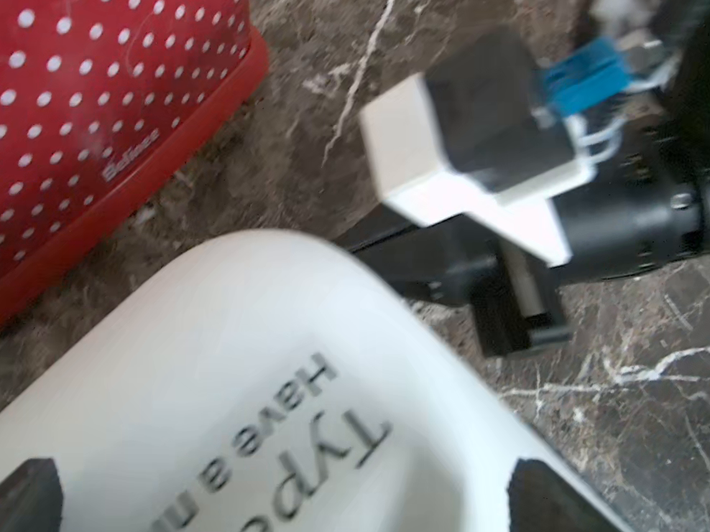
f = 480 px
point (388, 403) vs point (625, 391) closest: point (388, 403)
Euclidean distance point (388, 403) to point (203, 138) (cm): 26.6
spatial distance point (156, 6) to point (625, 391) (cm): 37.9
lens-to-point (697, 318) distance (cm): 40.2
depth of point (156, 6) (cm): 22.0
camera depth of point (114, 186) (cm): 28.3
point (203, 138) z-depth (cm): 32.6
